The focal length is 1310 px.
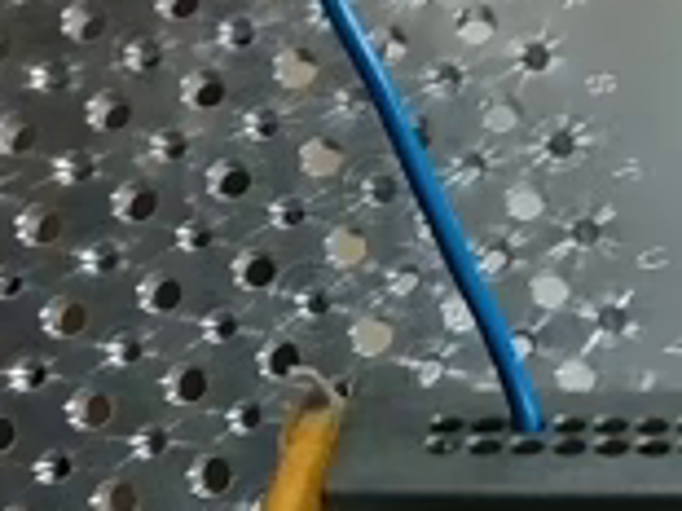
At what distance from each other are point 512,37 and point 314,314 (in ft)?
0.242

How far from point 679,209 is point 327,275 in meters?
0.077

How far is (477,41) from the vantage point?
290mm

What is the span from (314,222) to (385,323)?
26 mm

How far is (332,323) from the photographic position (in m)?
0.283

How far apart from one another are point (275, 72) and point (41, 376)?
0.264ft

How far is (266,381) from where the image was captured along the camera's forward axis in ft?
0.927

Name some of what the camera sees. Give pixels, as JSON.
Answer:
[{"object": "connector", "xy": [561, 464]}]

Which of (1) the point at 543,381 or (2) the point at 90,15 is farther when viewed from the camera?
(2) the point at 90,15

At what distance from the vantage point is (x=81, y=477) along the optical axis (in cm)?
28.3

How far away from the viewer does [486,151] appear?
11.25 inches

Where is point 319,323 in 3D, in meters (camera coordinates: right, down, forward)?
(-0.005, 0.014, 0.283)

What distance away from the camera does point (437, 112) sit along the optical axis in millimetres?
288

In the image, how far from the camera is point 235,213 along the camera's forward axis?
0.947ft

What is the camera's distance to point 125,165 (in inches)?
11.51

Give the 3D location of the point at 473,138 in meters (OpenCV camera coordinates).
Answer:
(0.028, -0.025, 0.287)

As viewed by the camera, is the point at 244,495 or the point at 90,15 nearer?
the point at 244,495

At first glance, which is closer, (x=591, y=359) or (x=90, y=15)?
(x=591, y=359)
